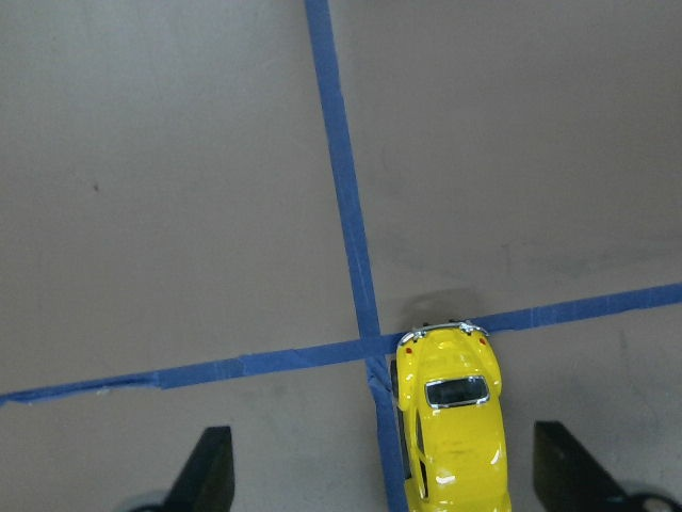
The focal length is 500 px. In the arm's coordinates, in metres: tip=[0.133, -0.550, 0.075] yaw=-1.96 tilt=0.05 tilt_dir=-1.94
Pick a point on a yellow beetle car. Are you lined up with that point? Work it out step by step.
Yellow beetle car: at (454, 427)
Where the gripper would land: (359, 358)
Error right in the image ≈ 0.037 m
Error up in the image ≈ -0.021 m
Image right, in the arm's axes = (cos(yaw), sin(yaw)) = (cos(-1.96), sin(-1.96)) = (-0.379, -0.925)
Image up, in the arm's axes = (-sin(yaw), cos(yaw)) = (0.925, -0.379)
Move = error right * image right + error up * image up = 0.037 * (-0.379, -0.925) + (-0.021) * (0.925, -0.379) = (-0.033, -0.026) m
New position = tip + move = (0.133, -0.550) + (-0.033, -0.026) = (0.100, -0.576) m
Length of the move = sqrt((-0.033)^2 + (-0.026)^2) = 0.042 m
Lined up (within 0.02 m)? 0.042 >= 0.02, so no
